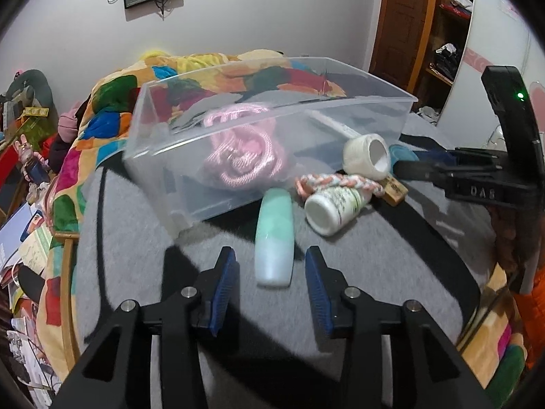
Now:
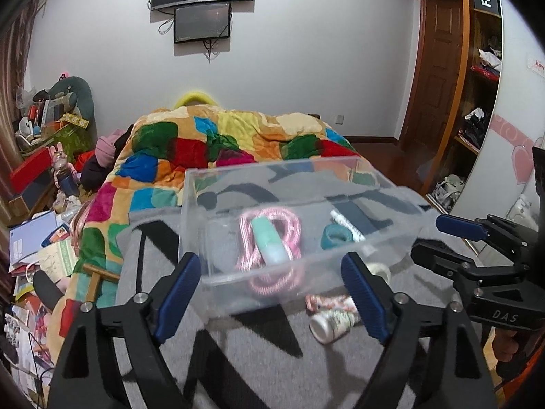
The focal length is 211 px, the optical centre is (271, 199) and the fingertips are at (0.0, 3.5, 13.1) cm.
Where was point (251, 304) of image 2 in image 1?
[226, 203]
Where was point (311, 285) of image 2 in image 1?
[297, 169]
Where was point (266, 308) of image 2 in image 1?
[246, 205]
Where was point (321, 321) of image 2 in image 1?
[321, 200]
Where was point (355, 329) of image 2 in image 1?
[363, 218]
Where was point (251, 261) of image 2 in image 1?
[220, 149]
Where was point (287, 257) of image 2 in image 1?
[261, 140]
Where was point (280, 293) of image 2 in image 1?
[259, 182]
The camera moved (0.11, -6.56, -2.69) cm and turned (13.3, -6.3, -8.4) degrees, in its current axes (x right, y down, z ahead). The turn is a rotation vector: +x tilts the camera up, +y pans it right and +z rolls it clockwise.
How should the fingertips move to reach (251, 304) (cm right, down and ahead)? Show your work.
Match in image 1: (226, 203)
Lens distortion: too large to triangulate
Estimated depth ~ 17.2 cm
Right of the camera ~ -1.8 cm
Down from the camera ~ 9.3 cm
From the fingertips = (right, down, depth) - fingertips = (-1.8, 9.3, 17.2) - (0.0, 3.5, 13.1) = (-1.8, 5.8, 4.1) cm
Between the fingers? no
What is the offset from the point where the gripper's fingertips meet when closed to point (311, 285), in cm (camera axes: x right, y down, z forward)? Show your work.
Match in image 1: (297, 169)
Lens distortion: too large to triangulate
Estimated depth ~ 18.1 cm
Right of the camera ~ 3.7 cm
Down from the camera ~ 7.9 cm
From the fingertips = (right, down, depth) - fingertips = (3.7, 7.9, 18.1) - (0.0, 3.5, 13.1) = (3.7, 4.4, 5.0) cm
Between the fingers? no
